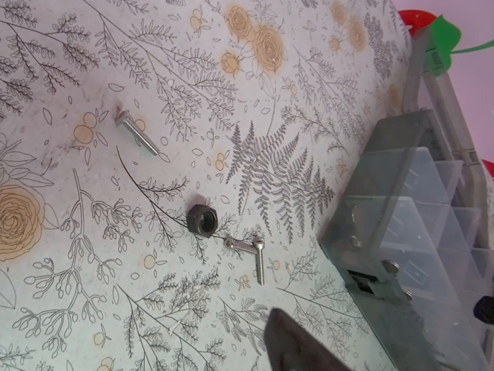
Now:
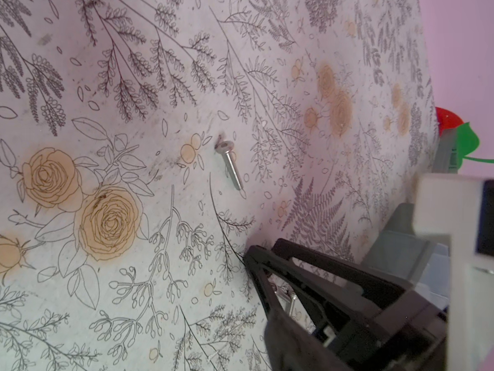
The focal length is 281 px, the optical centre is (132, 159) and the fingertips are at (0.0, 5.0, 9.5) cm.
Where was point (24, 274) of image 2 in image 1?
out of view
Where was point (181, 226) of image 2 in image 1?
[96, 207]
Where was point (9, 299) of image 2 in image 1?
out of view
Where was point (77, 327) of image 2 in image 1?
out of view
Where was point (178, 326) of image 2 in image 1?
[122, 305]
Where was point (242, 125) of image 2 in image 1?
[144, 90]
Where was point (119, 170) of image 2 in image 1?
[4, 169]
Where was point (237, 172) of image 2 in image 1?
[148, 138]
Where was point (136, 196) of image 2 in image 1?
[32, 189]
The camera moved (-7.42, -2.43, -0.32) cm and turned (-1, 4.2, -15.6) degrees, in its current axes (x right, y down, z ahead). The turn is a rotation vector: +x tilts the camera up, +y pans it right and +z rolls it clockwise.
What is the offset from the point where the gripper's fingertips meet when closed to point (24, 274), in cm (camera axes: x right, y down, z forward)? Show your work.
Match in image 1: out of view, so can't triangulate
Depth ≈ 13.4 cm
Right of the camera ≈ -5.1 cm
Down from the camera ≈ 5.1 cm
From the fingertips = (right, down, depth) - fingertips = (-5.1, 5.1, 13.4) - (0.0, 5.0, 9.5) = (-5.1, 0.1, 3.9) cm
Would closing now pinch that exact spot? no
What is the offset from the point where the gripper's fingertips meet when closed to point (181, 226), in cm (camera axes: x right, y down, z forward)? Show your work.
Match in image 1: (96, 207)
Lens distortion: small
Corrected for the turn = (96, 207) rotated by (1, -4.2, 15.6) degrees = (64, 188)
Parallax in x = 64 - 181 = -117 px
Pixels from centre = 64 - 132 = -68 px
Depth = (focal length · move right - pixels from centre · move ahead) / parallax = (281 · (-7.42) - (-68) · (-0.32)) / (-117) = (-2085.02 - 21.76) / (-117) = -2106.78 / (-117) = 18.0 cm
Right of the camera ≈ 3.2 cm
Down from the camera ≈ 4.1 cm
From the fingertips = (right, down, depth) - fingertips = (3.2, 4.1, 18.0) - (0.0, 5.0, 9.5) = (3.2, -0.9, 8.5) cm
Would closing now pinch that exact spot? no
